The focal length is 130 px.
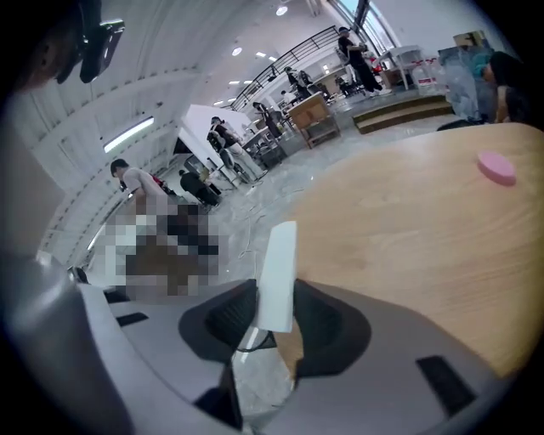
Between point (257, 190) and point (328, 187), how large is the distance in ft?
6.420

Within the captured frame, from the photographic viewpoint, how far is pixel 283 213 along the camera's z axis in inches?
46.14

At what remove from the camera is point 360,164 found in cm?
26.0

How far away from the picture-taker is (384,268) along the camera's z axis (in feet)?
0.375

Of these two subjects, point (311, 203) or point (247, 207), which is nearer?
point (311, 203)

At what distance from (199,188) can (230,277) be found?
10.564 ft

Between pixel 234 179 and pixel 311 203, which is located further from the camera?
pixel 234 179

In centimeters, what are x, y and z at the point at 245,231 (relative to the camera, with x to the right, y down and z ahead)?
(-33.3, 14.6, 138.3)

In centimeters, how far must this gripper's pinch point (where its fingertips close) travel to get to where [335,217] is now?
16.0

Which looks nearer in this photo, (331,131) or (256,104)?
(331,131)

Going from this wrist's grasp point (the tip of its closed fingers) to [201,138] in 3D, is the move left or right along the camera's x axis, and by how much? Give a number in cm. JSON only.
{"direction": "left", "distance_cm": 206.7}

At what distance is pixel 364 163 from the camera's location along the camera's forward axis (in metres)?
0.253

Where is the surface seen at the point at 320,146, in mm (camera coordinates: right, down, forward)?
(726, -1174, 1886)

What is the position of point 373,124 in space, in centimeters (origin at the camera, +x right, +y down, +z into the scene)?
(123.6, -118.6, 117.0)

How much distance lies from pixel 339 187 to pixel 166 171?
6.362 metres

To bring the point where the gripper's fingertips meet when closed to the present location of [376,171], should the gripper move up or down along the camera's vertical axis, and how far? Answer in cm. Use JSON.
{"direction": "up", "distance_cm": 14.9}

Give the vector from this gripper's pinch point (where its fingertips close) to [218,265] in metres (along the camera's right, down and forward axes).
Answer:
(-0.577, 0.435, 1.114)

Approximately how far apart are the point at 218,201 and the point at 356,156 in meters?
4.095

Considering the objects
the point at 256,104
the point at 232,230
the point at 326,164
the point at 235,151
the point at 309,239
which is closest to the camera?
the point at 309,239

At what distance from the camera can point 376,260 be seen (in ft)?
0.413

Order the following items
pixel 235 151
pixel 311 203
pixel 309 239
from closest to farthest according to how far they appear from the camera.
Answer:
pixel 309 239, pixel 311 203, pixel 235 151

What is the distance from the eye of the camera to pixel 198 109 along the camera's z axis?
3200 millimetres

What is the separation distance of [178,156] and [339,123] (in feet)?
19.298

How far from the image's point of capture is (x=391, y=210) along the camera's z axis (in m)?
0.150

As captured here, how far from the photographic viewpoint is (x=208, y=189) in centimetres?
363.6

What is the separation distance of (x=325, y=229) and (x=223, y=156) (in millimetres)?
2786

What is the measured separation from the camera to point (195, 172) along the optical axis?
14.106 feet
